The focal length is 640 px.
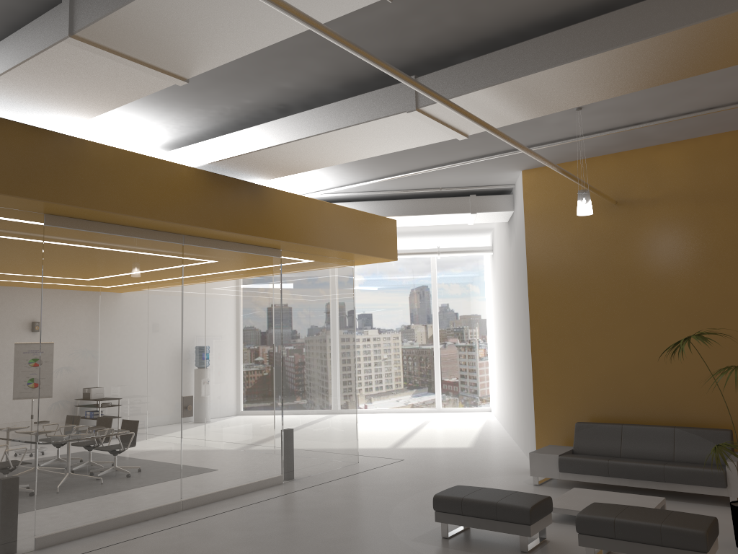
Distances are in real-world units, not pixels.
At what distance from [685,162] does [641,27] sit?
4.41 m

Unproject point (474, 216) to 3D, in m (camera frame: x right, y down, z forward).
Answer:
(1.86, -1.06, 11.28)

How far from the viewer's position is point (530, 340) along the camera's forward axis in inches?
378

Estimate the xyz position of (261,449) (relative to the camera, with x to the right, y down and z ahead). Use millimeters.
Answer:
(-1452, 2326, 8613)

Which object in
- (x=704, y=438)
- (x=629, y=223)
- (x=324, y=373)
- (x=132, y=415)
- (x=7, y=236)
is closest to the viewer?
(x=7, y=236)

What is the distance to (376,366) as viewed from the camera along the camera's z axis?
17.8 meters

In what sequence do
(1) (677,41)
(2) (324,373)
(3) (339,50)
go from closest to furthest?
(1) (677,41)
(3) (339,50)
(2) (324,373)

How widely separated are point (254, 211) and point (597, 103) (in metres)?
4.30

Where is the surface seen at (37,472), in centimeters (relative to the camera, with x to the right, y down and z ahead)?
(-323, 190, 622)

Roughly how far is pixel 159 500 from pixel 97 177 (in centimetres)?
366

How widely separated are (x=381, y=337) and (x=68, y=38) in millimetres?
14036

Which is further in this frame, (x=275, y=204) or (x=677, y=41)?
(x=275, y=204)

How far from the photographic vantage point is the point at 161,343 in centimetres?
748

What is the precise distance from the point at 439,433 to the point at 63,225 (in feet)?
30.0

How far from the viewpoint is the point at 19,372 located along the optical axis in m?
6.15

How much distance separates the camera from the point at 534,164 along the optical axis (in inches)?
377

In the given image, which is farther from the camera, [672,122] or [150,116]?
[672,122]

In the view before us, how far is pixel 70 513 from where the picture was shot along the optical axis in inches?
254

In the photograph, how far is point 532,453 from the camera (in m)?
8.40

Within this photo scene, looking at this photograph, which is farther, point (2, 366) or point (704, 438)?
point (704, 438)

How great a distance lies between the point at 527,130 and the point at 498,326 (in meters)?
7.23

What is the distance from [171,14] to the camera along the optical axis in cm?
428

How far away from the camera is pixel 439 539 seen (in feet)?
20.2
